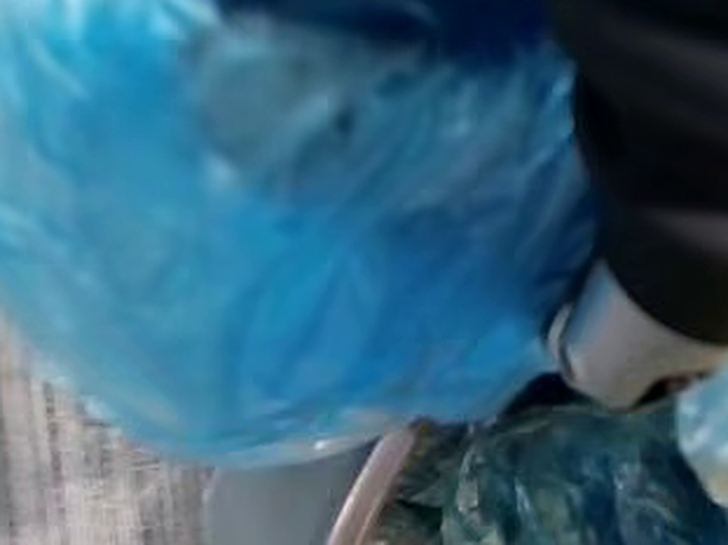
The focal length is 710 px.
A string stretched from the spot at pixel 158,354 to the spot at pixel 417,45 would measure 5.7 cm.
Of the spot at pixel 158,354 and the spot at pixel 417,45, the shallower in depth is the spot at pixel 417,45.
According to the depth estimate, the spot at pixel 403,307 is 10.2 cm from the camera.
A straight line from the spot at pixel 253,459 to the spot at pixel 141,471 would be 45.6 cm long.
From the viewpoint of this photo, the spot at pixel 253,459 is 12.9 cm away.
